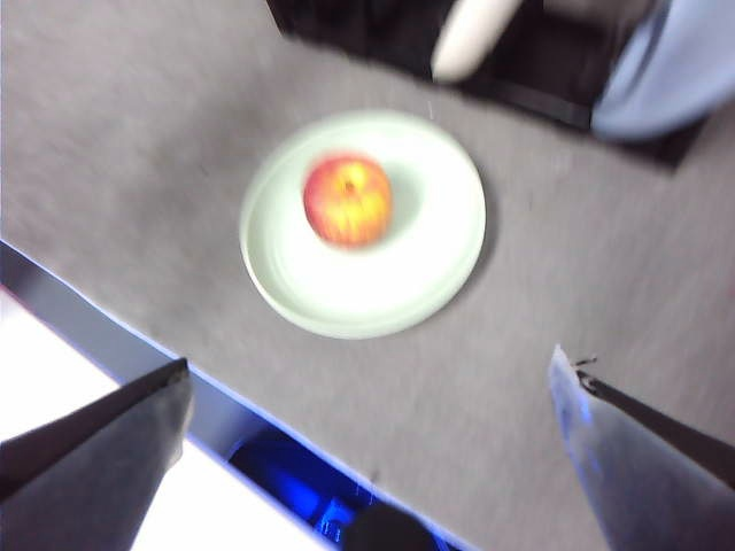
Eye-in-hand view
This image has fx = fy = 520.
(1) Relative to the gripper, how far over to the left or right is the apple seen at [347, 201]?
A: 2.1 centimeters left B: 2.1 centimeters right
Solution: A
(2) what's the side-to-side gap from the fingers to the plate seen at [436, 254]
A: 4.9 centimeters left B: 4.9 centimeters right
Solution: B
(3) In the approach direction, what's the distance between the fingertips and the plate seen at [436, 254]?
A: 27.6 centimeters B: 57.4 centimeters
Solution: A
(4) How far forward of the tool tip is the apple seen at [347, 201], along the tool axis?
A: 37.7 centimeters B: 55.9 centimeters C: 17.1 centimeters D: 25.4 centimeters
Solution: D
